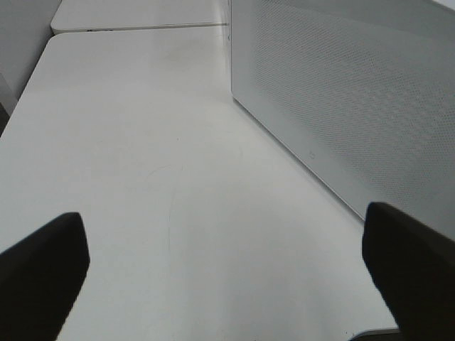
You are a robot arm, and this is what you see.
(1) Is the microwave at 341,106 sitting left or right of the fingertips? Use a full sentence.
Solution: Compared with the jaws, the microwave at 341,106 is off to the right.
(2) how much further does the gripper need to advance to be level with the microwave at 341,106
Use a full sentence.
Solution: The along-axis distance from the fingertips to the microwave at 341,106 works out to 24.2 centimetres.
